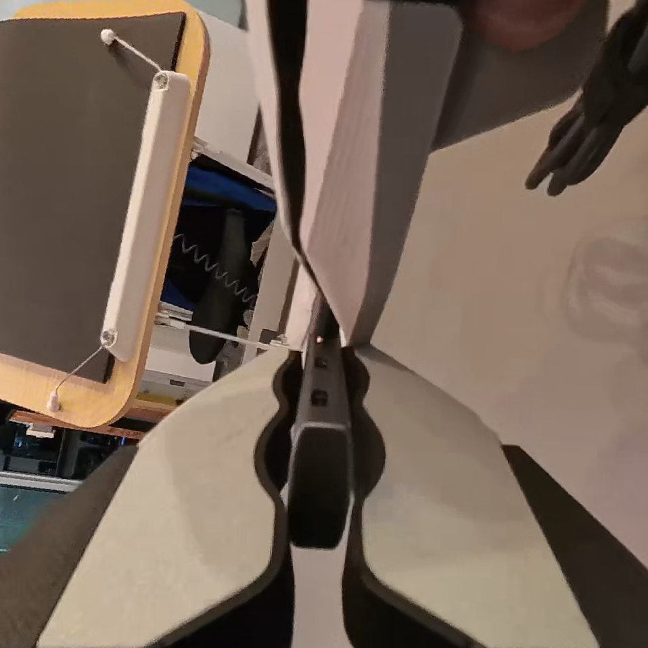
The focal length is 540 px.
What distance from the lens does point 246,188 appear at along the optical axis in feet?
7.205

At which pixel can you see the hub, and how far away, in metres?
(318, 455), 0.082 metres

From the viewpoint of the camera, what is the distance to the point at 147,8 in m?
0.460

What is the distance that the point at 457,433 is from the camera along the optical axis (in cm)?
9.5

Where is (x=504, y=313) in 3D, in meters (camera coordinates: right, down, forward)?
(0.091, -0.003, 0.277)

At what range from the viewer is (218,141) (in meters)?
4.781

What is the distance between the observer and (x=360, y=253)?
4.18 inches

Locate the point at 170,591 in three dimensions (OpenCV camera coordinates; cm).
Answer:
(-1.9, 3.4, 6.5)

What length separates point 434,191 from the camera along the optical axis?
376 mm

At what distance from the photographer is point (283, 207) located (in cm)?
12.4

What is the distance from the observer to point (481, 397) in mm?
275
